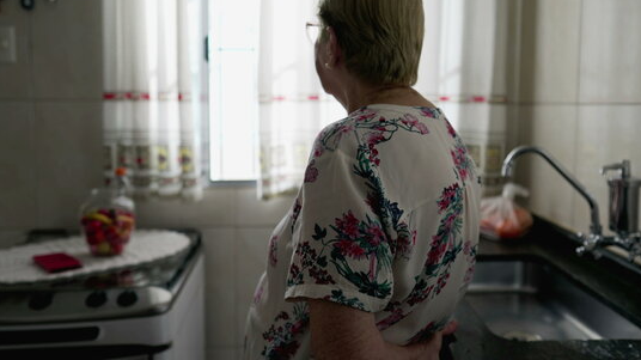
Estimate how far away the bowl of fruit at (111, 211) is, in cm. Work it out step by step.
Edges: (117, 168), (117, 255)
True size ~ 25.3 cm
Apparent size = 255 - 168 = 87 px
Focal length ~ 510 px
Depth = focal length * true size / apparent size = 510 * 25.3 / 87 = 148.3 cm
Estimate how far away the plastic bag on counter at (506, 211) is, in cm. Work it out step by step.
Edges: (508, 182), (508, 238)
True size ~ 17.7 cm
Apparent size = 238 - 182 = 56 px
Depth = focal length * true size / apparent size = 510 * 17.7 / 56 = 161.2 cm
